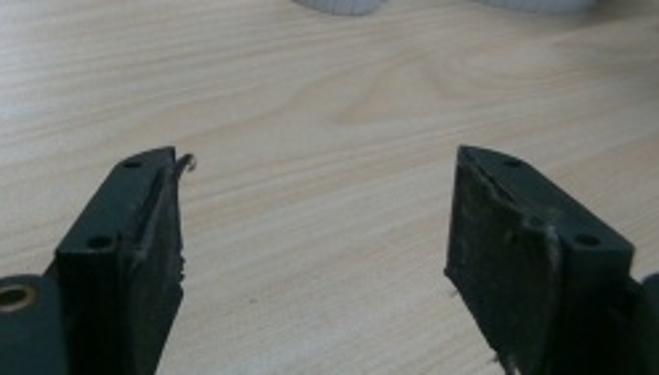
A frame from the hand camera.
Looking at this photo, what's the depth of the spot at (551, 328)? roughly 7.7 centimetres
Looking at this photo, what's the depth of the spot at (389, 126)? roughly 23.3 centimetres
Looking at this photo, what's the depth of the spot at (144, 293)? roughly 7.6 centimetres
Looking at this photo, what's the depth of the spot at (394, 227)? roughly 19.5 centimetres
